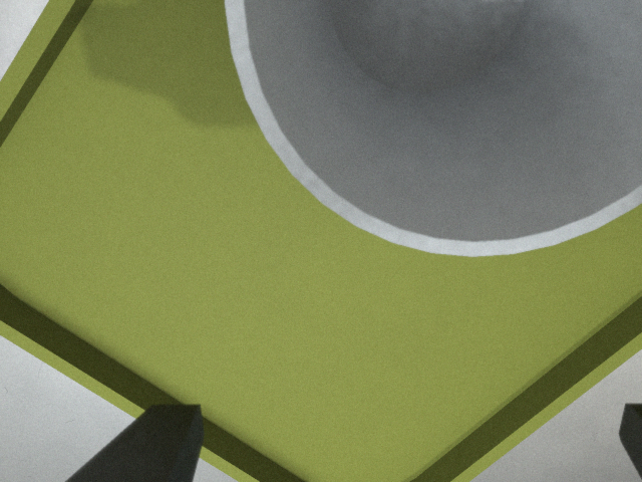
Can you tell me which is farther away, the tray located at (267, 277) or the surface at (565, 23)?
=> It would be the tray located at (267, 277).
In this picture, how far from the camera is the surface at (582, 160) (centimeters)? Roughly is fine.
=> Roughly 12 cm.
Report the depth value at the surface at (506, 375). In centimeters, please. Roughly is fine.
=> I'd say 22 cm.
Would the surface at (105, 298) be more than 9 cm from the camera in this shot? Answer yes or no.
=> yes
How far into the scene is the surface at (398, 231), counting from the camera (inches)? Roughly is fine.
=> It's about 4 in away.
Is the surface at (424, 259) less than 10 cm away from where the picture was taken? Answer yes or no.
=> no
